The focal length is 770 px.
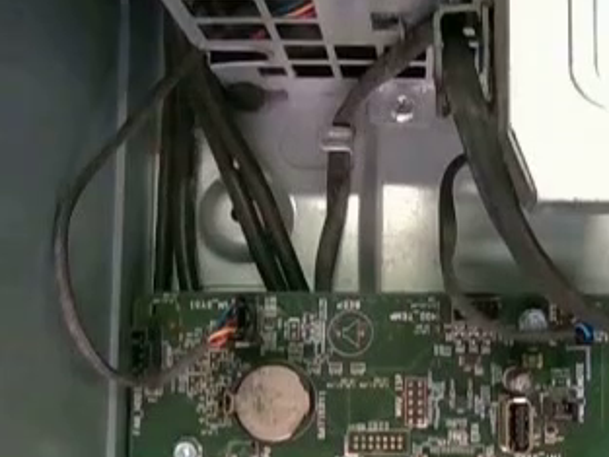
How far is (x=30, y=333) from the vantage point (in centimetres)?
17.4

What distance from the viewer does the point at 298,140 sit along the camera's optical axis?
0.801 feet

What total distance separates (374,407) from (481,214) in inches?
2.61

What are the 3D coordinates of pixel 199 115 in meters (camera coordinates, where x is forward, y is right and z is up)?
(0.239, -0.030, 0.033)

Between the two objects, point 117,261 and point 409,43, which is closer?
point 409,43

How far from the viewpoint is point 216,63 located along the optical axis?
0.23 meters

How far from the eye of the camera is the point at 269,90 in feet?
0.81

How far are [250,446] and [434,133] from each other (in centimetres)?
10.7

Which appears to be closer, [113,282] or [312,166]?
[113,282]

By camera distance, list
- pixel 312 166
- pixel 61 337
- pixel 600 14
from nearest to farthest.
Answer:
pixel 600 14
pixel 61 337
pixel 312 166

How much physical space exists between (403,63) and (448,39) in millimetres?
47

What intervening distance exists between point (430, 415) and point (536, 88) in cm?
10.6

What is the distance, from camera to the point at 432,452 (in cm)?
20.6

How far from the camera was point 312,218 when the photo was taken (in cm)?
23.9

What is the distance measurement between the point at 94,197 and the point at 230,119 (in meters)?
0.05

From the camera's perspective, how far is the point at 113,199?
22.0 centimetres

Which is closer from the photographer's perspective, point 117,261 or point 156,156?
point 117,261

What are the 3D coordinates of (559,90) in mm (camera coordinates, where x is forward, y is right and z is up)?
(134, 45, 25)

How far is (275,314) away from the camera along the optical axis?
0.717ft

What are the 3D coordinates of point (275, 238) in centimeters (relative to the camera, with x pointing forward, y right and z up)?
(23.2, -0.8, -0.3)

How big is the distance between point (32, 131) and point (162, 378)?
6.8 centimetres

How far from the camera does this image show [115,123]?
0.22 meters

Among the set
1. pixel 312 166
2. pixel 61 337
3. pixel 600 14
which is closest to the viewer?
pixel 600 14
